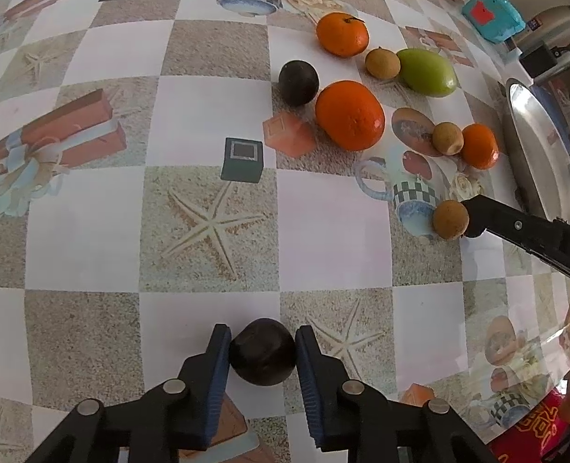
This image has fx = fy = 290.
The depth at the table at (207, 114) is 0.14 metres.
Measured from the camera, the farther of the dark plum at (263, 352) and point (484, 127) is point (484, 127).
The picture puts point (35, 226) at a depth of 0.11 metres.
In camera coordinates, point (89, 351) has a depth of 0.10 metres.
